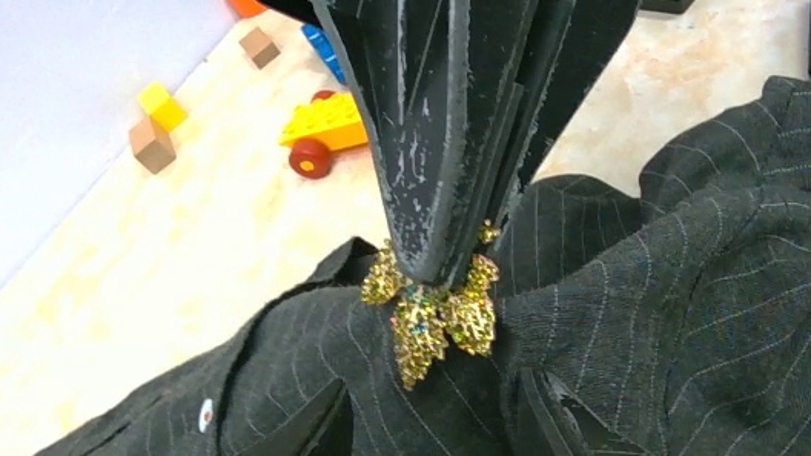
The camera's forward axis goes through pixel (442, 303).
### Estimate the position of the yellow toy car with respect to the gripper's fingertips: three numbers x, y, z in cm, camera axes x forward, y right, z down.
(28.8, -7.7, -13.5)

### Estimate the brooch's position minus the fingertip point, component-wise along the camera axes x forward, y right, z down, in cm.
(-0.9, 0.0, -1.7)

